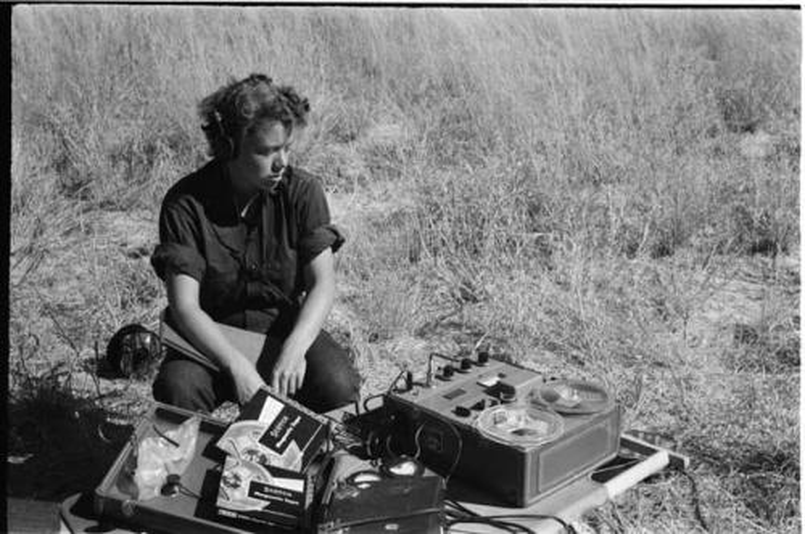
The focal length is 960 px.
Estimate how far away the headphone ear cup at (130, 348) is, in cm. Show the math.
Edge pixels: (105, 351), (163, 351)
True size ≈ 17.7 cm
Apparent size = 163 - 105 = 58 px
Depth = focal length × true size / apparent size = 960 × 17.7 / 58 = 293.0 cm
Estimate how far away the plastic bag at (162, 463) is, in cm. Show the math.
Edge pixels: (199, 416), (138, 499)
True size ≈ 24.8 cm
Apparent size = √((199 - 138)² + (499 - 416)²) = 103 px
Depth = focal length × true size / apparent size = 960 × 24.8 / 103 = 231.1 cm
